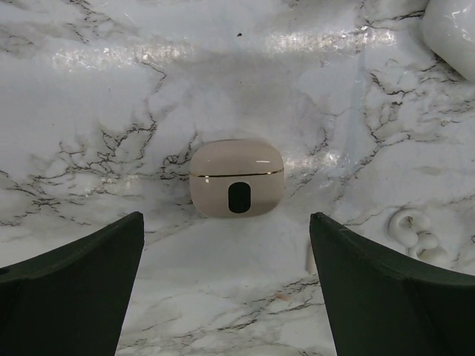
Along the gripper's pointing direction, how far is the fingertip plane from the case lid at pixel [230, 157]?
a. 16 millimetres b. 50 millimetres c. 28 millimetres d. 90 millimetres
c. 28 millimetres
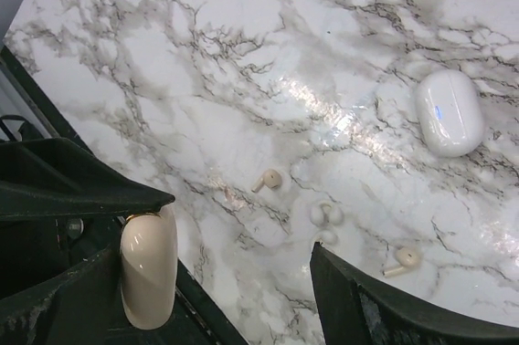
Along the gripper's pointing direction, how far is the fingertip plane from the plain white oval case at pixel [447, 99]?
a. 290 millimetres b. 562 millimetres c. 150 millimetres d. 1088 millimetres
c. 150 millimetres
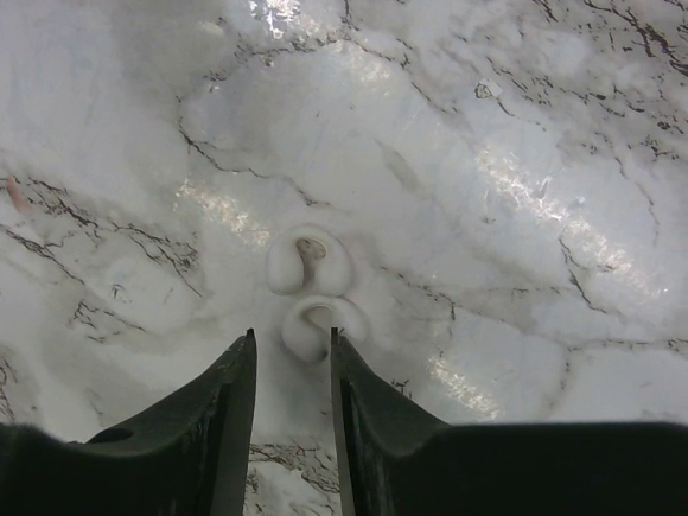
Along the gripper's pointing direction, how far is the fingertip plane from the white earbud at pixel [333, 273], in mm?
23 millimetres
